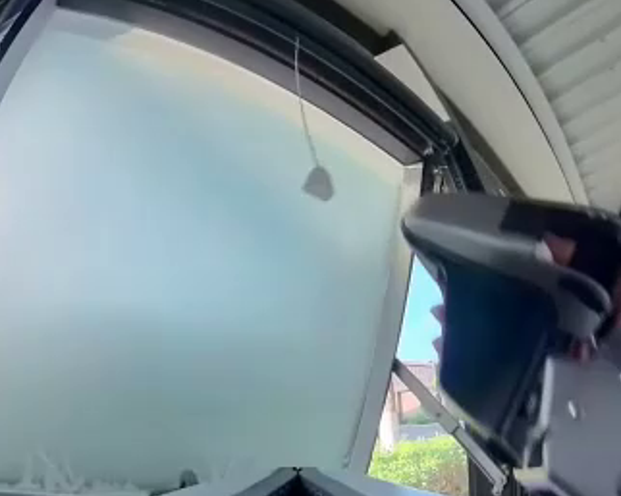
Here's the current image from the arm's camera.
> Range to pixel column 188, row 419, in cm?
37.1
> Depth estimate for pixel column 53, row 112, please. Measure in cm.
32.9
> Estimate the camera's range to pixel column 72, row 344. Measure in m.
0.305
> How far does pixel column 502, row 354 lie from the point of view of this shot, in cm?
11.3
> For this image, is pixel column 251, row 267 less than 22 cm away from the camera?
no
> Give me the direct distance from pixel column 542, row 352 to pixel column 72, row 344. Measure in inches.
18.6
